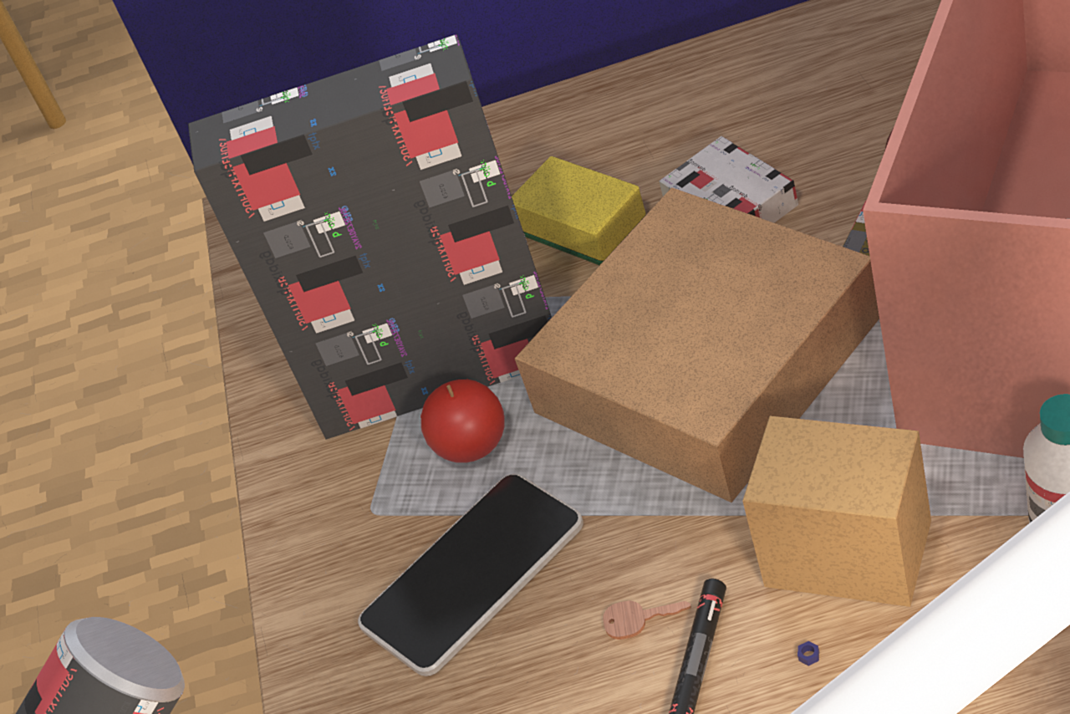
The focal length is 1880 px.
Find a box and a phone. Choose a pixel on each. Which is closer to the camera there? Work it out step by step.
Box: at (839, 509), depth ≈ 115.2 cm
Phone: at (470, 573), depth ≈ 129.7 cm
Comparison: 115.2 < 129.7
Answer: box
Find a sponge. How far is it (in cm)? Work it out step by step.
Location: (578, 209)
Opposite edges: (561, 250), (592, 169)
Size in pixels = √((592 - 561)² + (250 - 169)²) = 87 px
Real size ≈ 6.9 cm
Depth = focal length × real size / size in pixels = 1880 × 6.9 / 87 = 149.1 cm
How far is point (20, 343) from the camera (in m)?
2.536
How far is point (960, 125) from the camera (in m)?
1.323
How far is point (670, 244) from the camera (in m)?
1.393
